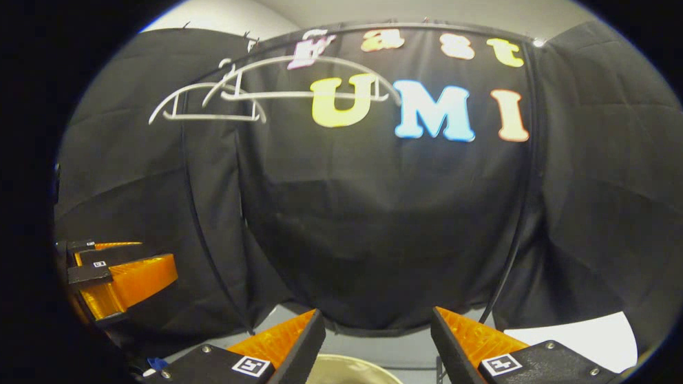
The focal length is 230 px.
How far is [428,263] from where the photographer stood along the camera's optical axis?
828 mm

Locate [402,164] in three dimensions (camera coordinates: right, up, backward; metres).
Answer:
(0.237, 0.129, -0.843)

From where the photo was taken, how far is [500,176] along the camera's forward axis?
71.4cm

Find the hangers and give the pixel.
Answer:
(204,106)

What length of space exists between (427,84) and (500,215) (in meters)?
0.73

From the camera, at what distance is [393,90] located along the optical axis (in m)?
0.86

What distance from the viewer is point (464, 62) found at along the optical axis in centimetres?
75.9

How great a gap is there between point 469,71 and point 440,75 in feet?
0.50

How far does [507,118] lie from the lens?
69.6cm

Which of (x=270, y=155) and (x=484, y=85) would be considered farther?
(x=270, y=155)

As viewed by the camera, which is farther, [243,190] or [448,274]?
[243,190]

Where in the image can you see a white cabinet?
(583, 340)

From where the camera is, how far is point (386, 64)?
34.59 inches

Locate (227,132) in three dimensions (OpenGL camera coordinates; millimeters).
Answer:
(-665, 396, -1109)

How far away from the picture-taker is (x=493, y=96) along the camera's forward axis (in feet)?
2.35

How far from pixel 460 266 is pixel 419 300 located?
10.53 inches

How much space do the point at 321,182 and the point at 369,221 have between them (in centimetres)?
28.3

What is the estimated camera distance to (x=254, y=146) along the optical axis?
1.08 meters
